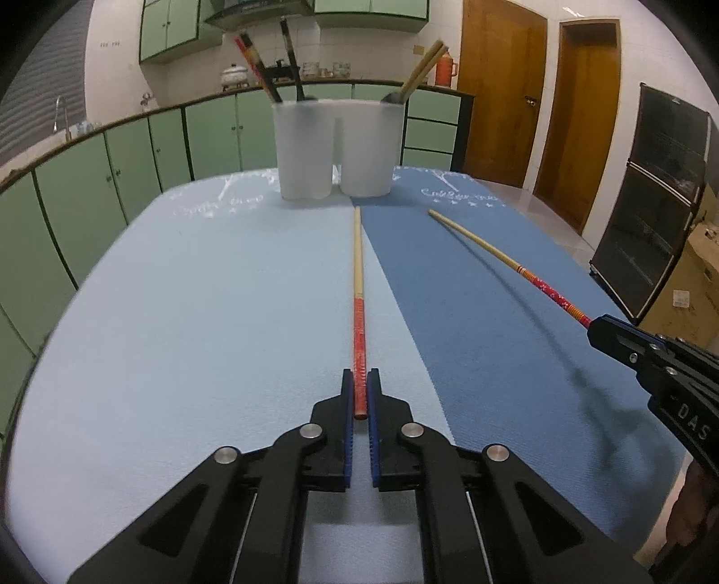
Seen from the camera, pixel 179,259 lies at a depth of 0.216 metres.
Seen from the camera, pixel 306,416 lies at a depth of 0.123 metres.
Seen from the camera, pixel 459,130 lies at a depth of 1.580 metres.
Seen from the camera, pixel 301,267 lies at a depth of 0.211 metres.
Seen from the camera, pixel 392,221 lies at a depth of 0.278 metres.
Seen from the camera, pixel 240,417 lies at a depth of 0.119 metres.
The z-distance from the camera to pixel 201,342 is 0.151 metres.
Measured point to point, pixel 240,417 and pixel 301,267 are 0.127 metres apart.
